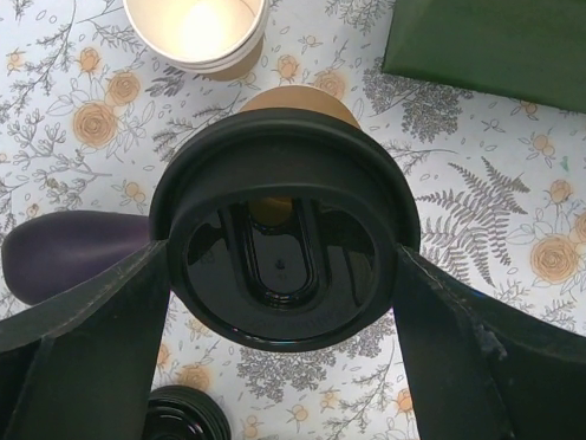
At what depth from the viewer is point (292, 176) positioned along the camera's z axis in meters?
0.124

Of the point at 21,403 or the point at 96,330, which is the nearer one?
the point at 21,403

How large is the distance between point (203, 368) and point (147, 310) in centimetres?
31.0

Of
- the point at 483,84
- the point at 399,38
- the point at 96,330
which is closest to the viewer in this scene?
the point at 96,330

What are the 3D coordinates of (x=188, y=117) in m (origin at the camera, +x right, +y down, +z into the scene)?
(-0.090, -0.088, 0.394)

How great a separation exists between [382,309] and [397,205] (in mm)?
34

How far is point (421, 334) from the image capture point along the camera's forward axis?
11.8cm

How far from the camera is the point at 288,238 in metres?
0.144

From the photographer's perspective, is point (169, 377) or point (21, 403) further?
point (169, 377)

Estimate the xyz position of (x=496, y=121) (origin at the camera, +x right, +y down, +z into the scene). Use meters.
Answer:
(0.171, -0.083, 0.386)

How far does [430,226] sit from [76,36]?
0.347m

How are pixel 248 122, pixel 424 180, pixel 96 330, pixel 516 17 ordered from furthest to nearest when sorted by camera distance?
pixel 424 180 → pixel 516 17 → pixel 248 122 → pixel 96 330

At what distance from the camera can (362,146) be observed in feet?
0.443

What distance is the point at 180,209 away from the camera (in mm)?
134

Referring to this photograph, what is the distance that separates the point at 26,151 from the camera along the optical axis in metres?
0.401

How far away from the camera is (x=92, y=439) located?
91mm

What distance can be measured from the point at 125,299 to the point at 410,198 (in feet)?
0.288

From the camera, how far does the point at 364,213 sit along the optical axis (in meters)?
0.129

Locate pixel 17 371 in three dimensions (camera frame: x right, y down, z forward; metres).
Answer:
(-0.039, 0.021, 0.064)

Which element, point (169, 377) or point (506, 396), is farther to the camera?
point (169, 377)

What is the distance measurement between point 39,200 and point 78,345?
1.225 feet

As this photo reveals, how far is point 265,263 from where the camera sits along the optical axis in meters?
0.149

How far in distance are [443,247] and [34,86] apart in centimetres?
38.2
